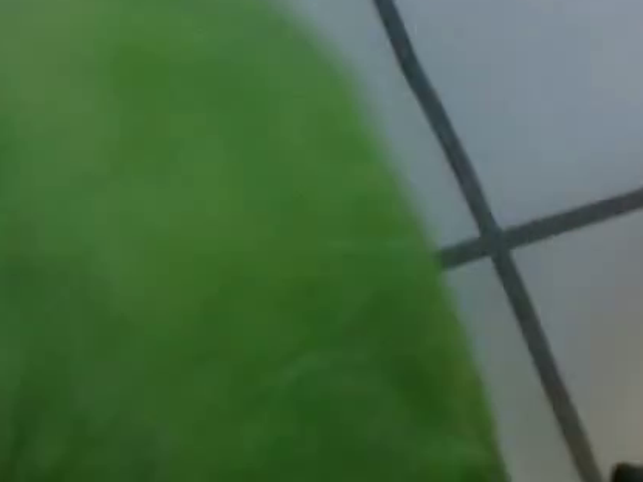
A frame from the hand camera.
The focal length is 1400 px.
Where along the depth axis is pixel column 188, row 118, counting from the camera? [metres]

0.11 m.

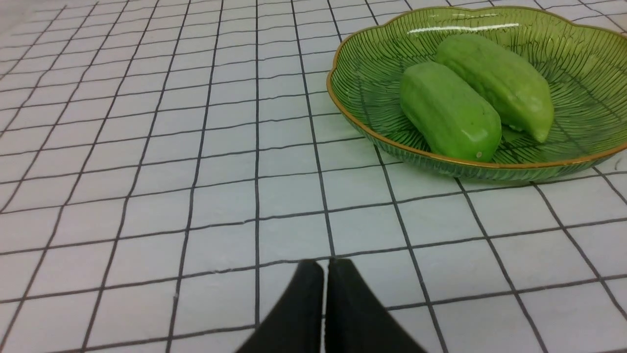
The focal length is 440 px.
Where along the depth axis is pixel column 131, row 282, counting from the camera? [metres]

0.27 m.

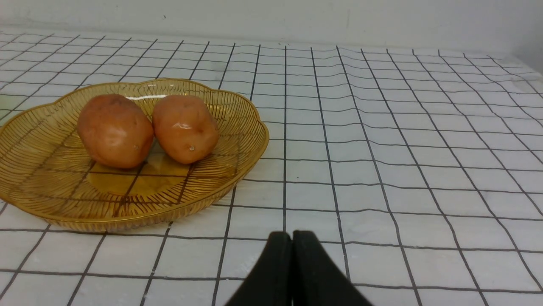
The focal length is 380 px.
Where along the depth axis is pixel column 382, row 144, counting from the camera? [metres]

0.45 m.

